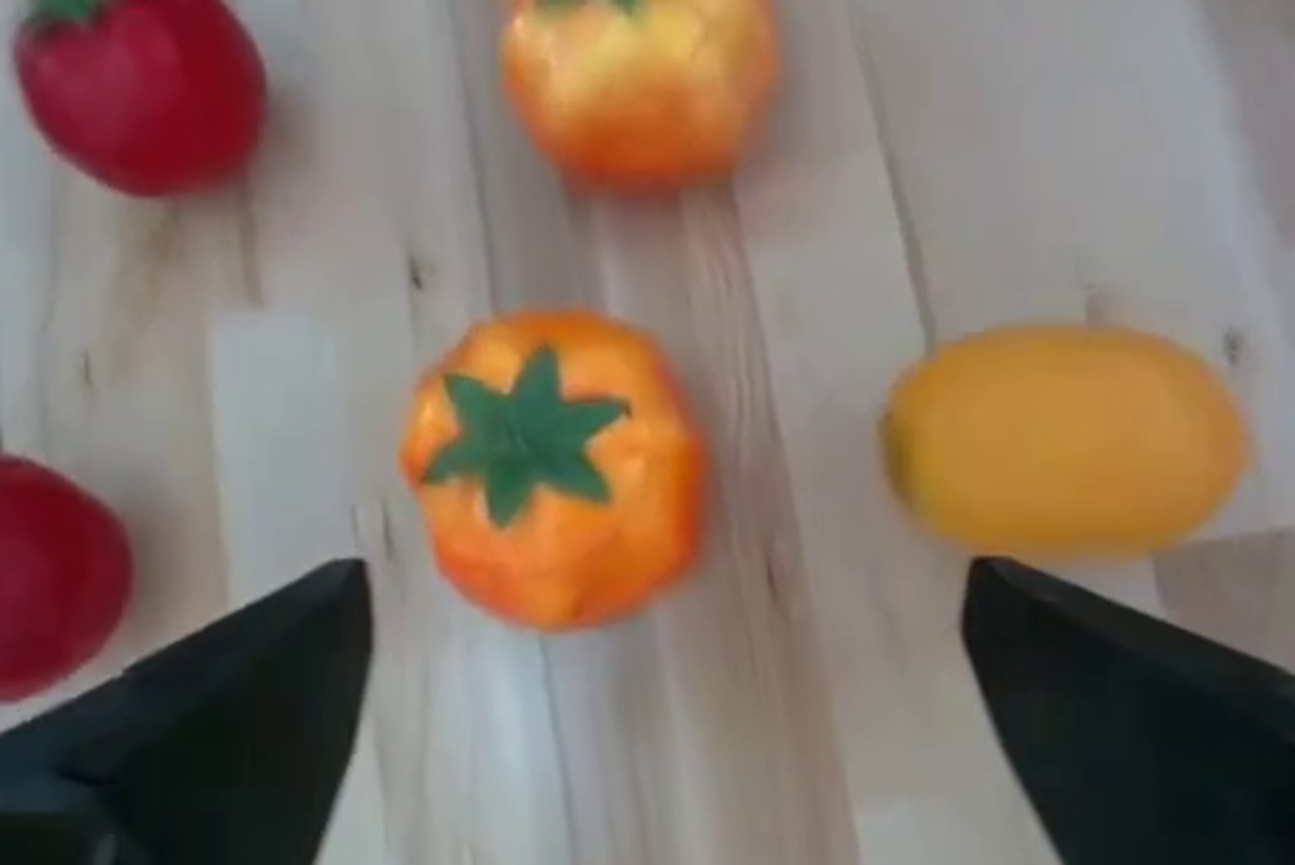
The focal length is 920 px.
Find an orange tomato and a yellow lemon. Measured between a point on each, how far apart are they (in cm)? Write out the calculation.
Orange tomato: at (553, 452), depth ≈ 21.2 cm
Yellow lemon: at (1064, 423), depth ≈ 20.0 cm
Offset across the image ≈ 11.2 cm
Depth offset = 21.2 − 20.0 = 1.2 cm
Distance = √(offset across the image² + depth offset²) = √(11.2² + 1.2²) = 11.3 cm
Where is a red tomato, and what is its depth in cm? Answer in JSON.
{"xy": [137, 58], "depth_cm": 25.5}
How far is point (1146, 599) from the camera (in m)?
0.239
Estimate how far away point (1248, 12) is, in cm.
25.7
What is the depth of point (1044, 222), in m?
0.258
